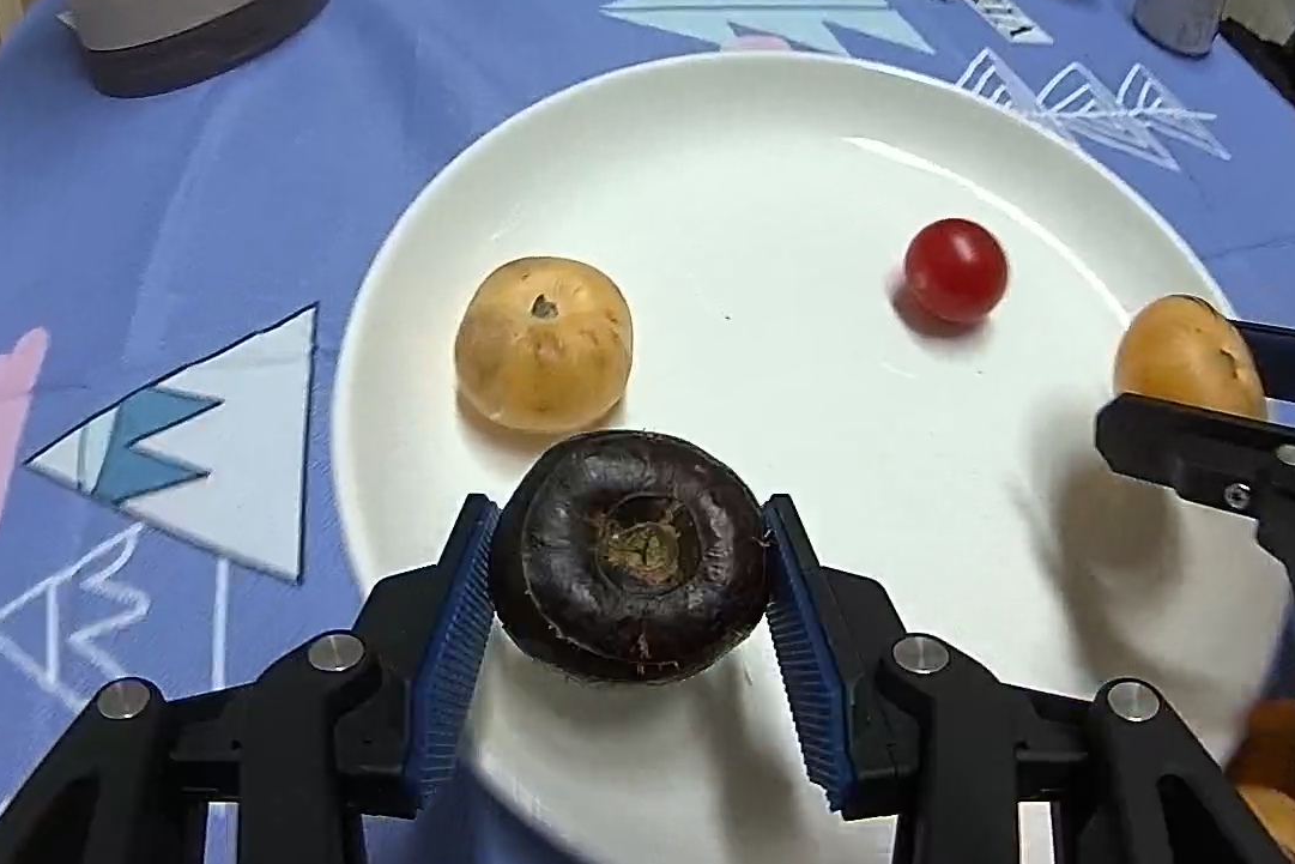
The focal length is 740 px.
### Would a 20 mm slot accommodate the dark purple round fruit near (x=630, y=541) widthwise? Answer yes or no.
No.

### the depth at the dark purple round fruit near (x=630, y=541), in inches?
Approximately 4.1 in.

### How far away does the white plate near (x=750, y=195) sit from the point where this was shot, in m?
Approximately 0.236 m.

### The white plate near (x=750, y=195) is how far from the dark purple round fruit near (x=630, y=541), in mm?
Approximately 157 mm.

